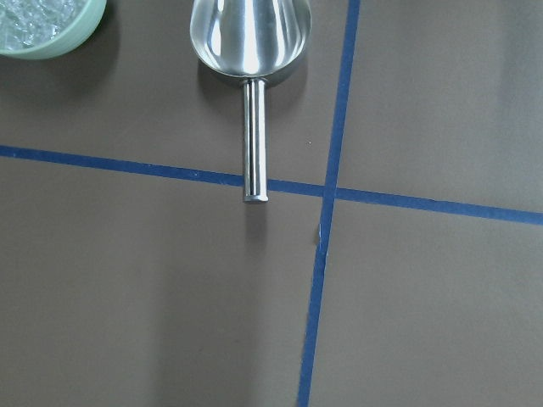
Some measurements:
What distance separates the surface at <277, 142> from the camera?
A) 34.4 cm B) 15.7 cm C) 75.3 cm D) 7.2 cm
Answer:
A) 34.4 cm
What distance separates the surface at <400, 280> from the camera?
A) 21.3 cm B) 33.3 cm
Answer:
B) 33.3 cm
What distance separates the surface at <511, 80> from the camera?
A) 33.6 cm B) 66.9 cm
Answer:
A) 33.6 cm
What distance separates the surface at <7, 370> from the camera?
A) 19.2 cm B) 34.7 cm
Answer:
B) 34.7 cm
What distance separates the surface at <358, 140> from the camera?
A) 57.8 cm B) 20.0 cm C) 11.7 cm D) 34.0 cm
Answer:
D) 34.0 cm
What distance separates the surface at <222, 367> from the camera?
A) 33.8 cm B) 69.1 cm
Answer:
A) 33.8 cm
